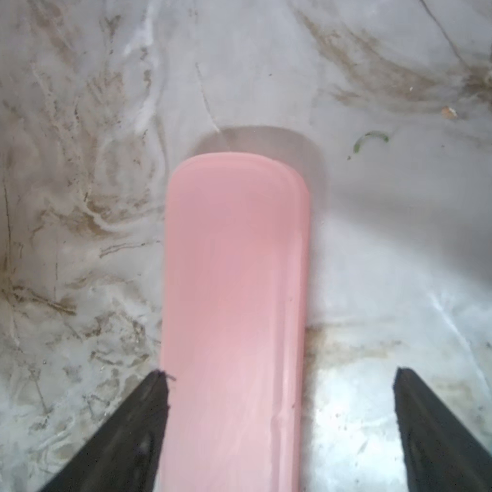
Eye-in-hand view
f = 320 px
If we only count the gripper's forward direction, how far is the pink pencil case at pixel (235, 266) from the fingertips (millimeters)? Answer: approx. 62 millimeters
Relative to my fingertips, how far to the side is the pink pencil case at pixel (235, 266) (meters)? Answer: 0.023 meters to the left
